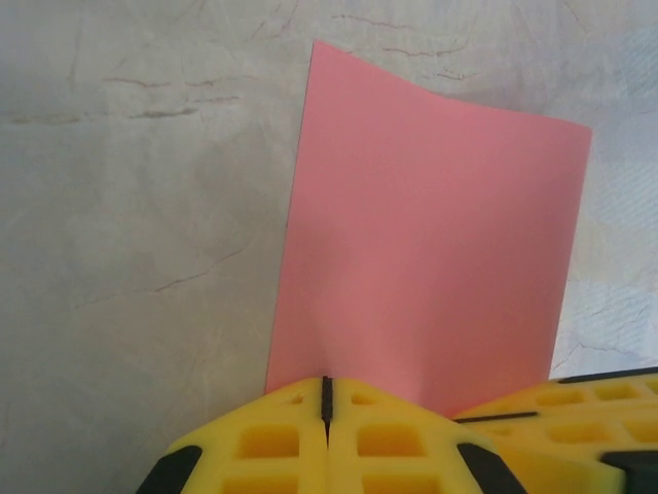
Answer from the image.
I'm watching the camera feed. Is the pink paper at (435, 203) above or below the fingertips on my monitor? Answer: In the photo, the pink paper at (435, 203) is above the fingertips.
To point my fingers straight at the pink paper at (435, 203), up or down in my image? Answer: Shift up, then it points at the pink paper at (435, 203).
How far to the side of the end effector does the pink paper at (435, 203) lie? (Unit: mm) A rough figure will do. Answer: Around 28 mm right.
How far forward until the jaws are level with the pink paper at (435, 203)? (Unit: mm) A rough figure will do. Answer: 31 mm from the fingertips.
